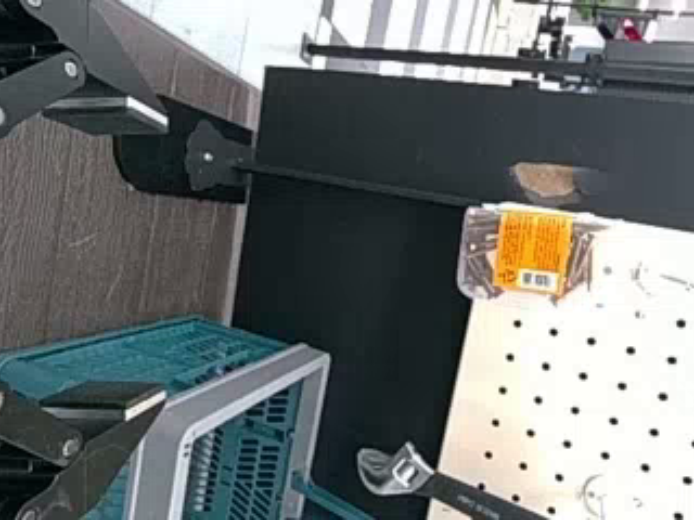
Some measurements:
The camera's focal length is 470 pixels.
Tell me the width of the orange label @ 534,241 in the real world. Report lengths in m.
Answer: Roughly 0.042 meters.
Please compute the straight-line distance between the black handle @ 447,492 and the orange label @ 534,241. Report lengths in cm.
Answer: I get 18.1 centimeters.
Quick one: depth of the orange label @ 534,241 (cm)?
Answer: Maybe 29.7 centimeters.
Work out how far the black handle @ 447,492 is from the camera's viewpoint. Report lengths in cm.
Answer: Its depth is about 32.0 centimeters.
